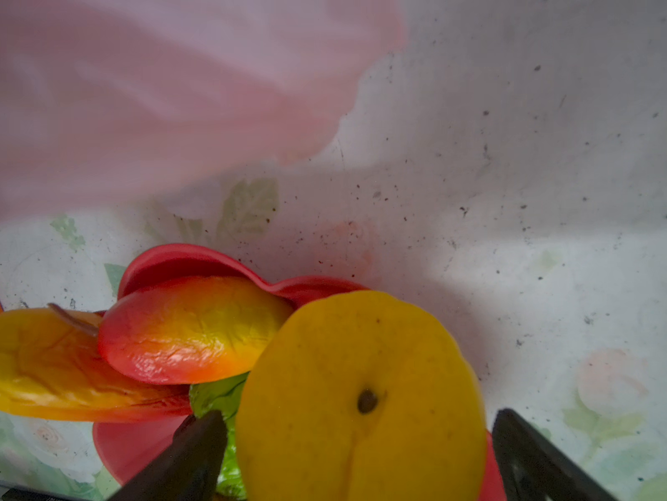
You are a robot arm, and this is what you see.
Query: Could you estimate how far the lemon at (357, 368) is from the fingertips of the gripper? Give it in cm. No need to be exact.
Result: 3
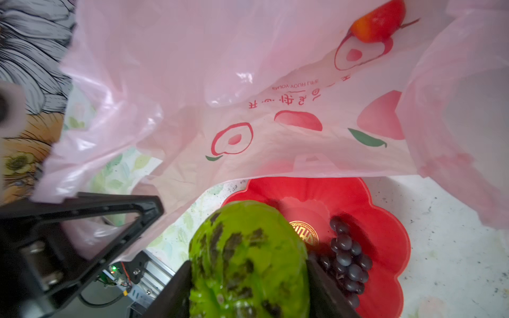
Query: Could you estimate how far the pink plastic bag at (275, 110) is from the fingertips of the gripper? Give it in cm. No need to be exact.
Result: 24
